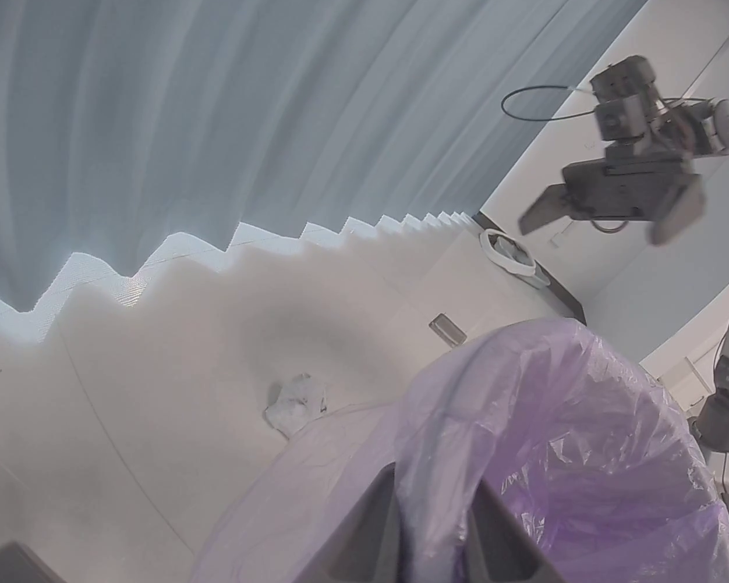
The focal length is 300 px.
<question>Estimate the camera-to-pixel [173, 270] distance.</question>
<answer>59.5 cm.</answer>
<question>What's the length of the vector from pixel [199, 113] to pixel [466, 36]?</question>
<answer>64.9 cm.</answer>
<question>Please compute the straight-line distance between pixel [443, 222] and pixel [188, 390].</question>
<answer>148.5 cm.</answer>
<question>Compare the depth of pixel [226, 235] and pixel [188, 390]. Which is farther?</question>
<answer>Pixel [226, 235].</answer>
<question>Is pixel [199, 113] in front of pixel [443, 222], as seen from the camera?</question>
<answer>Yes.</answer>
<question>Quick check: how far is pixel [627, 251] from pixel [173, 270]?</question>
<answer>227.1 cm.</answer>
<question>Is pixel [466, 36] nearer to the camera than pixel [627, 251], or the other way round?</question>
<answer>Pixel [466, 36].</answer>
